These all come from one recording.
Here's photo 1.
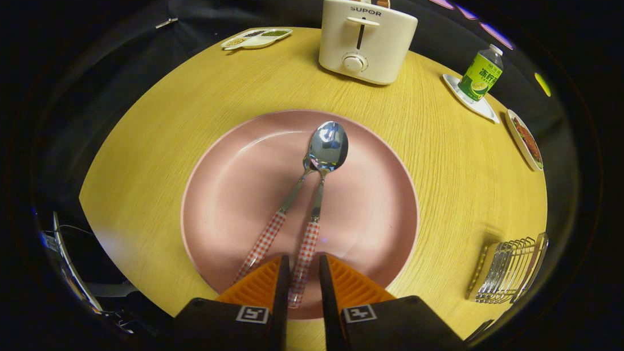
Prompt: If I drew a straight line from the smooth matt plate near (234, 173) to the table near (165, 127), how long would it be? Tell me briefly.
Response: Best guess: 17.0cm.

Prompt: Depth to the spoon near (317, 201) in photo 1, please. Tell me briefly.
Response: The camera is 15.8cm from the spoon near (317, 201) in photo 1.

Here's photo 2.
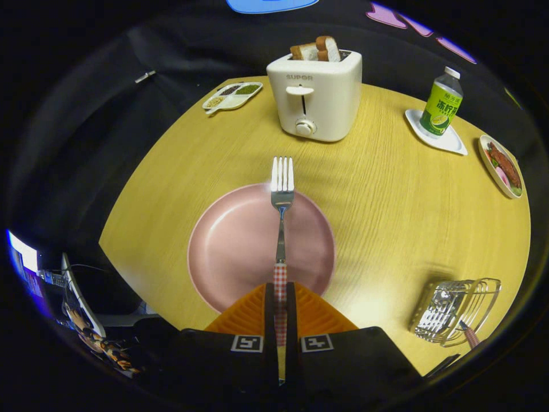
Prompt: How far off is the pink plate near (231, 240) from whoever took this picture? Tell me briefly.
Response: Maybe 25.2cm.

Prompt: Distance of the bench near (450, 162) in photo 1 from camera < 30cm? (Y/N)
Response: Y.

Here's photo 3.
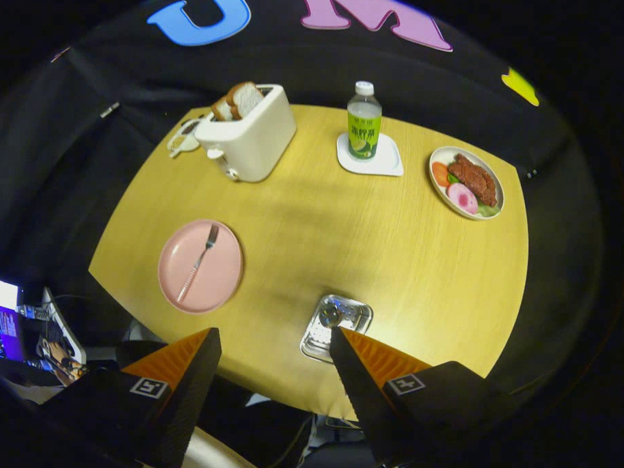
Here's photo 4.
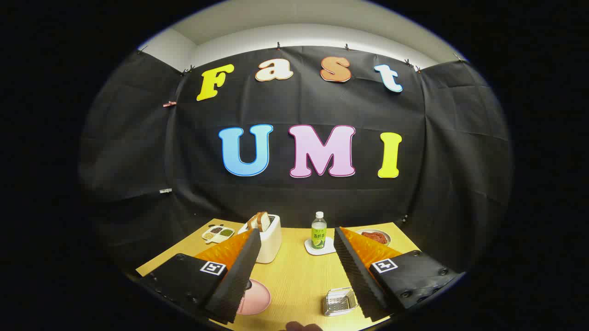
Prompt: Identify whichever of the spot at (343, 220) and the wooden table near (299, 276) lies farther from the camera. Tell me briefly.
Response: The spot at (343, 220) is deeper.

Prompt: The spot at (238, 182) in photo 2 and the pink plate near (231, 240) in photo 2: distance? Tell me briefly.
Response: About 11.2cm, straight-line.

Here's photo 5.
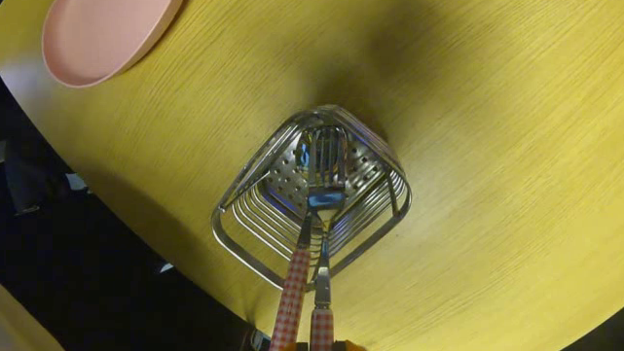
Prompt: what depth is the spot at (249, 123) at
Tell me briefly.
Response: Approximately 24.6cm.

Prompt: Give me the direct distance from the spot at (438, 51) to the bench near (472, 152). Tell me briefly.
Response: About 8.9cm, straight-line.

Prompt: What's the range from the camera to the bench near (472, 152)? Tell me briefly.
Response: Estimated at 21.5cm.

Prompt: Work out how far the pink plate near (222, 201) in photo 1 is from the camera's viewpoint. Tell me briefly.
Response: I'd estimate 15.5cm.

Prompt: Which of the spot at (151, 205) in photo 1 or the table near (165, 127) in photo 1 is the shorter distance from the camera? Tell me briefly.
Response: Going with the spot at (151, 205) in photo 1.

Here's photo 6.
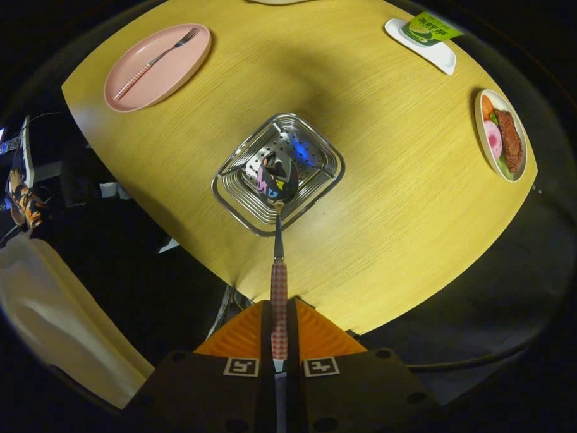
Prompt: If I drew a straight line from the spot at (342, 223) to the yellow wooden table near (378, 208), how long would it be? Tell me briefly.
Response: approx 5.3cm

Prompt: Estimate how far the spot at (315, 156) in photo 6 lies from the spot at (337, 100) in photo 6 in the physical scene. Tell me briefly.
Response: Around 8.9cm, point to point.

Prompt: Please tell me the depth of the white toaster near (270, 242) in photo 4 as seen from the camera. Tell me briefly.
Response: 48.9cm, roughly.

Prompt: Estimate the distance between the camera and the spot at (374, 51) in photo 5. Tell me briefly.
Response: Looks like 21.2cm.

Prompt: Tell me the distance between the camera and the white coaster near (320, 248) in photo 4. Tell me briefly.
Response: About 56.0cm.

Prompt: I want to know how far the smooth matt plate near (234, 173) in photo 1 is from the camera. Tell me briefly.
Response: It's 16.5cm away.

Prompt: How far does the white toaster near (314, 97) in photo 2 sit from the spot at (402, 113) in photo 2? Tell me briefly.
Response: The distance is about 27.4cm.

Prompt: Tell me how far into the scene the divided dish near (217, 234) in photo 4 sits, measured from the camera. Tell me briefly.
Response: Maybe 66.2cm.

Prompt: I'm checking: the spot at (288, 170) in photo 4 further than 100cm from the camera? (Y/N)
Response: N.

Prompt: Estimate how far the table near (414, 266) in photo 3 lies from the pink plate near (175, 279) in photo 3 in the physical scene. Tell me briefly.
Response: Straight line: 46.4cm.

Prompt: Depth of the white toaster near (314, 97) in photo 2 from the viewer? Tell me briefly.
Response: It's roughly 21.9cm from the lens.

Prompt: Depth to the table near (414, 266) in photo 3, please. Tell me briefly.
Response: I'd estimate 35.8cm.

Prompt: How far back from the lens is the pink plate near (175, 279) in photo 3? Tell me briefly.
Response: About 39.4cm.

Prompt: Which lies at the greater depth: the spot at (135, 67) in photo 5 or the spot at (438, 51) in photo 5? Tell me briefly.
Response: The spot at (135, 67) in photo 5 is farther.

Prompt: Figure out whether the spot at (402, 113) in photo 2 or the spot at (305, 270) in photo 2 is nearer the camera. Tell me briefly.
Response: The spot at (305, 270) in photo 2, it seems.

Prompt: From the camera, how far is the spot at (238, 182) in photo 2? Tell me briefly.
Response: Looks like 30.5cm.

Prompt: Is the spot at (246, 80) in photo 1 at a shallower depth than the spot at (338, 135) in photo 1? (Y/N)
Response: N.

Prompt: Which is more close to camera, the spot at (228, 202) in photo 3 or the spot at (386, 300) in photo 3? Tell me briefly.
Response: It's the spot at (386, 300) in photo 3.

